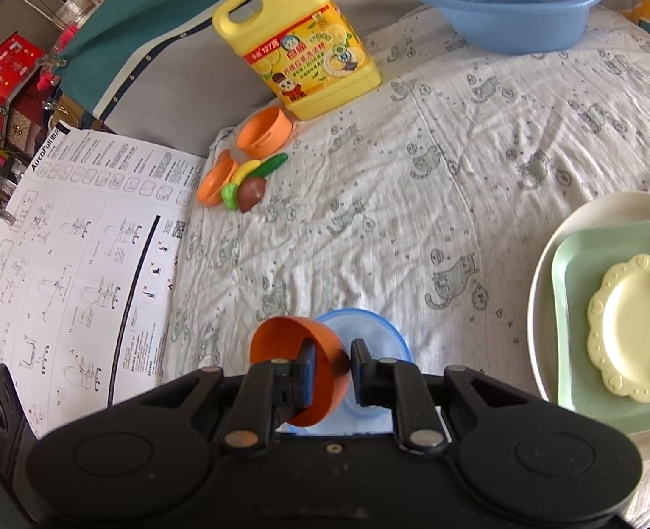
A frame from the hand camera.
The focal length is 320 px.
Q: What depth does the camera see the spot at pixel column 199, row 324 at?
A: Around 40 centimetres
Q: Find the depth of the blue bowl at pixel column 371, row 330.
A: Around 21 centimetres
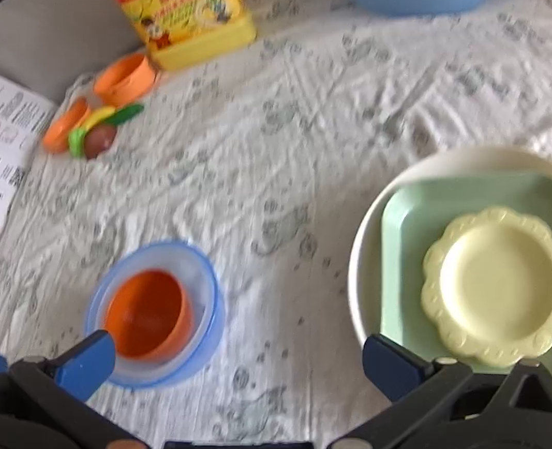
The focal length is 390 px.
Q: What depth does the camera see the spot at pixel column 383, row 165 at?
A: Around 29 centimetres
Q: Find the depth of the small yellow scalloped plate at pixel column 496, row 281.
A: Around 20 centimetres
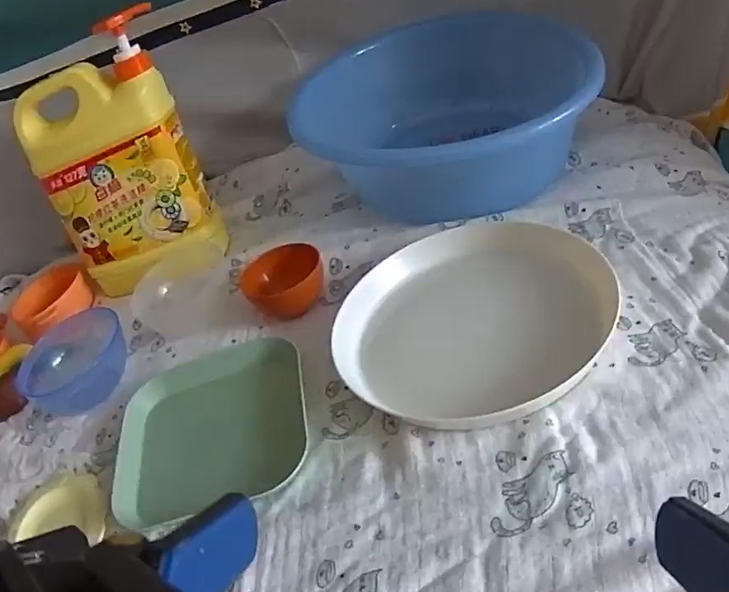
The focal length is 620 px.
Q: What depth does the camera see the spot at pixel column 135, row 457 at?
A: Around 41 centimetres
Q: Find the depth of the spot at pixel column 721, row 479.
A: Around 26 centimetres
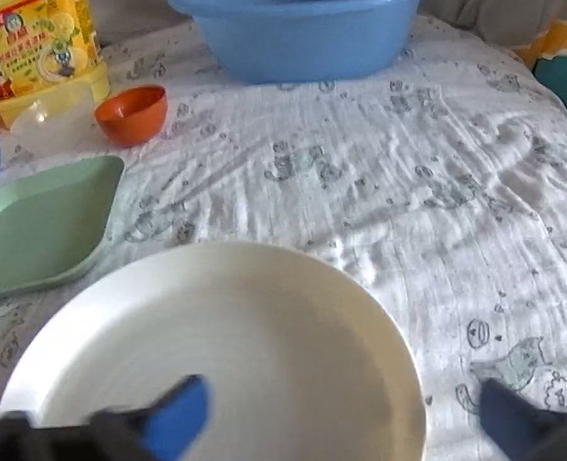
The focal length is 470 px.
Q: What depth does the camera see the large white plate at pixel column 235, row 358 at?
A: Around 19 centimetres
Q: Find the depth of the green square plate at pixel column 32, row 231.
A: Around 32 centimetres
